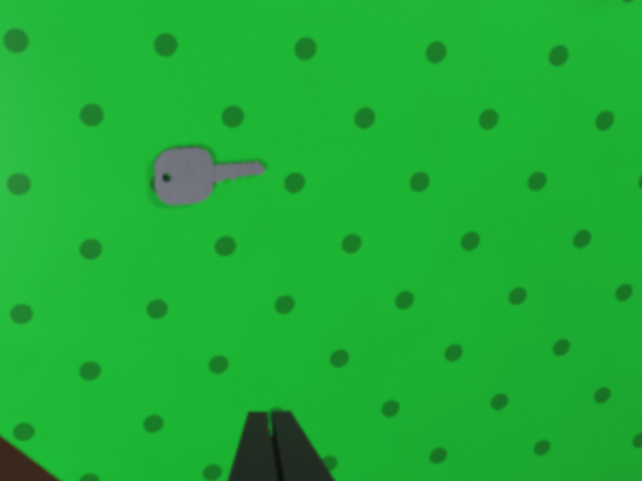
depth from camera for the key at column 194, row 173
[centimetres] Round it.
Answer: Approximately 31 centimetres
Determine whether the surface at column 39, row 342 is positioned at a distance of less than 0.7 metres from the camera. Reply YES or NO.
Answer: YES
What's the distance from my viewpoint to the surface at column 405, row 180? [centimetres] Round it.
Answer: Approximately 34 centimetres
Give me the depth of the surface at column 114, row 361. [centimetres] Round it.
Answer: Approximately 33 centimetres
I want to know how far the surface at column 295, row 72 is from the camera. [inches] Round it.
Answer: Approximately 12 inches
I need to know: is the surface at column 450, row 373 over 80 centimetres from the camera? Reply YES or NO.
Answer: NO
